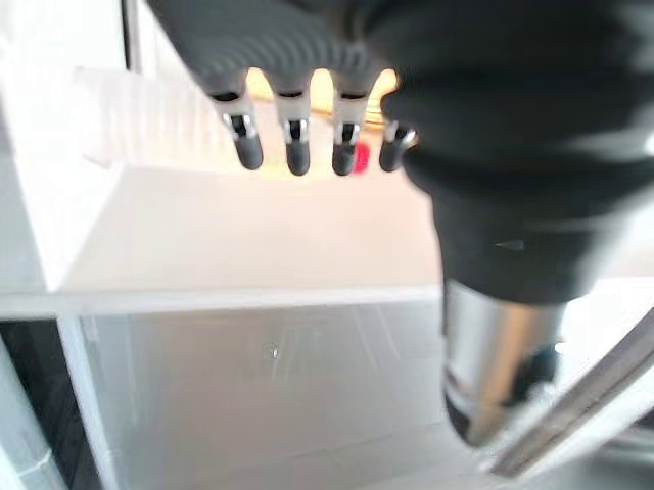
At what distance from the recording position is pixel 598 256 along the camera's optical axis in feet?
0.211

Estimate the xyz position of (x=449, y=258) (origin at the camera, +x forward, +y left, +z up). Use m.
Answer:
(0.081, -0.029, 0.001)

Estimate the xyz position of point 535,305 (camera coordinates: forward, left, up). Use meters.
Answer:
(0.070, -0.044, -0.009)

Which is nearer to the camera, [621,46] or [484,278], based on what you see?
[621,46]

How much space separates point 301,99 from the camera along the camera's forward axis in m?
0.129

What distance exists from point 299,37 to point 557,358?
10.1 cm

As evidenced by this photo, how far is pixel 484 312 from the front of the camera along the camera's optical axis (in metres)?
0.078

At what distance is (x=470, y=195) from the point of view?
0.200 feet

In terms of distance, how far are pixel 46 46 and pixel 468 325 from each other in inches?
9.46

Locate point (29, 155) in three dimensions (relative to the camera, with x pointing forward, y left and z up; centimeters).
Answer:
(15.8, 15.2, 5.4)

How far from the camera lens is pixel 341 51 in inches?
2.99

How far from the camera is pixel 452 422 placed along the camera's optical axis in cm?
11.5

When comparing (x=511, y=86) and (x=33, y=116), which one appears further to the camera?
(x=33, y=116)

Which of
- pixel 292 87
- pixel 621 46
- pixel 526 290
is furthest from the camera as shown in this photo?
pixel 292 87

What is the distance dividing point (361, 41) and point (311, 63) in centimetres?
2.2

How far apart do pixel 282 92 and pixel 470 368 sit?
0.364ft

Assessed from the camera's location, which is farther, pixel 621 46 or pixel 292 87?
pixel 292 87

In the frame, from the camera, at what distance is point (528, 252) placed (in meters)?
0.064

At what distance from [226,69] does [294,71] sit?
1.9 centimetres

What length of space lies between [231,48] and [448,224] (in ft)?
0.222

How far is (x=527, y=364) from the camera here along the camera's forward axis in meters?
0.083

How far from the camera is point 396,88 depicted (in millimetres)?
66

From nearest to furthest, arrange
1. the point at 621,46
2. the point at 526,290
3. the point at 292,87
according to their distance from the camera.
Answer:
1. the point at 621,46
2. the point at 526,290
3. the point at 292,87
